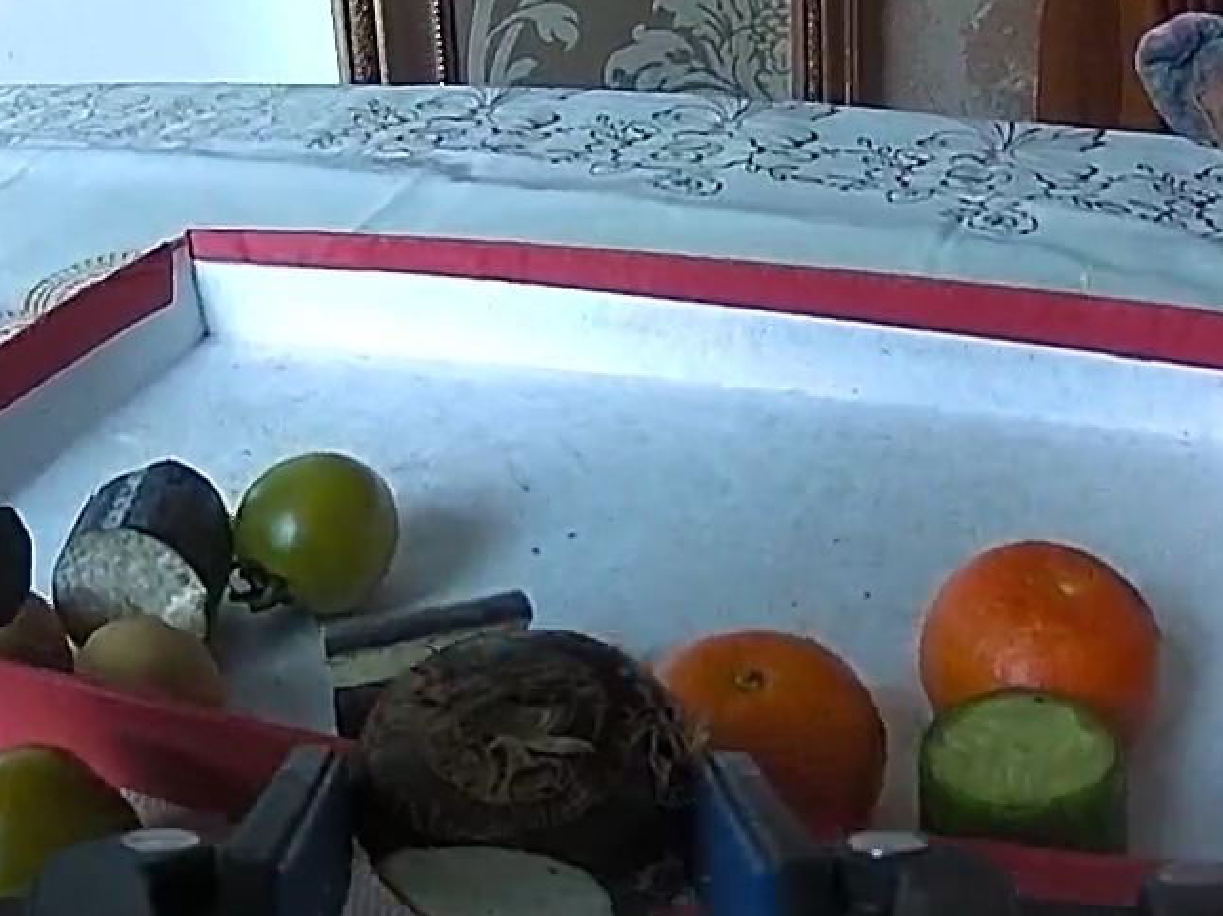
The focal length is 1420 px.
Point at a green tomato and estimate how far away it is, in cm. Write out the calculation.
Pixel: (313, 522)
Edges: (259, 474), (382, 580)
Span in pixels = √((382 - 259)² + (580 - 474)²) = 162 px
Real span ≈ 3.3 cm
Depth = focal length × real span / span in pixels = 1420 × 3.3 / 162 = 28.9 cm
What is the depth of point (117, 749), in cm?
23.0
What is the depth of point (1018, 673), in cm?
22.1
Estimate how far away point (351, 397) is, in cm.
38.4
